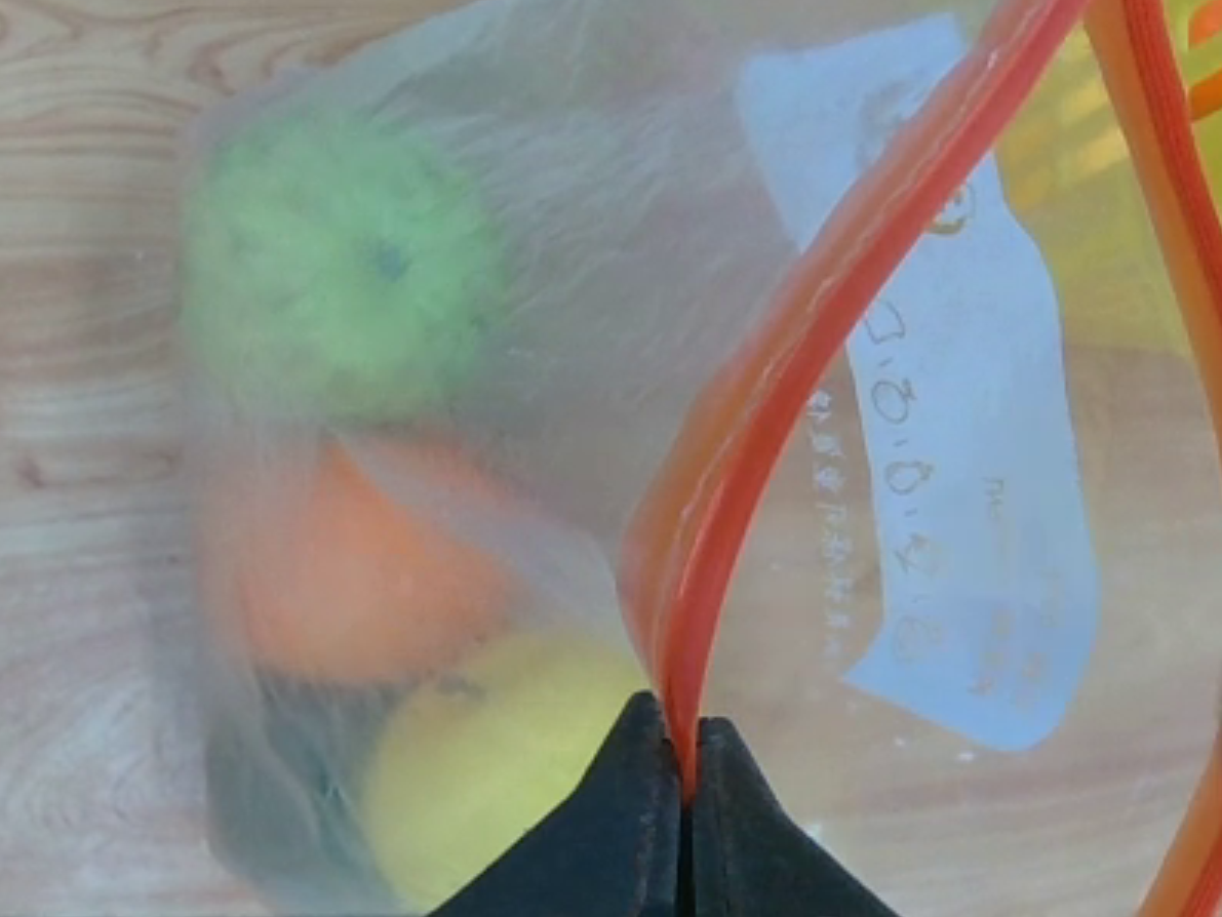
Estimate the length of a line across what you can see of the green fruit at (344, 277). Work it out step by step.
Real span ≈ 9.0 cm
Edge pixels: (344, 112), (344, 423)
Span in pixels = 423 - 112 = 311 px
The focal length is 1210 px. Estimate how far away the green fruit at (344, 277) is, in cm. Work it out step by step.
Depth = focal length * real span / span in pixels = 1210 * 9.0 / 311 = 35.0 cm
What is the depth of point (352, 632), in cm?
34.7
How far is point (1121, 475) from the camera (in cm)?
44.1
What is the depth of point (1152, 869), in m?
0.443
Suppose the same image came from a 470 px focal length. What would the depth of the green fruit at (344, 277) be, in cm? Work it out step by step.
Depth = focal length * real span / span in pixels = 470 * 9.0 / 311 = 13.6 cm
